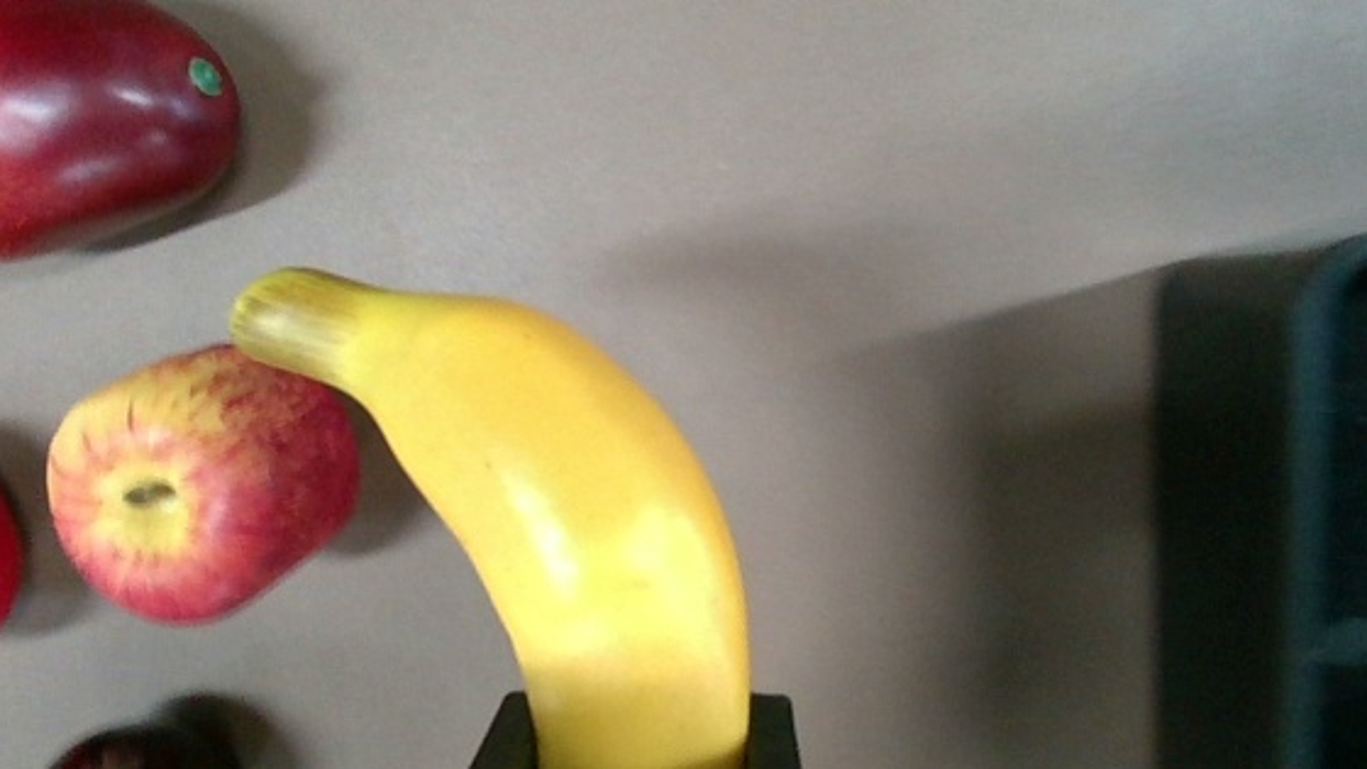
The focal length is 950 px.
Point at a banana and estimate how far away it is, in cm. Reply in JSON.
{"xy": [599, 557], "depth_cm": 13.2}
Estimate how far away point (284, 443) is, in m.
0.242
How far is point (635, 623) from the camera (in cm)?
13.3
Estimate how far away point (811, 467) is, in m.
0.276
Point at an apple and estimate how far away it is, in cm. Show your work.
Pixel: (196, 487)
Edge pixels: (139, 370), (270, 587)
Apparent size = √((270 - 139)² + (587 - 370)²) = 253 px
Physical size ≈ 6.4 cm
Distance from the camera = focal length · physical size / apparent size = 950 · 6.4 / 253 = 24.0 cm
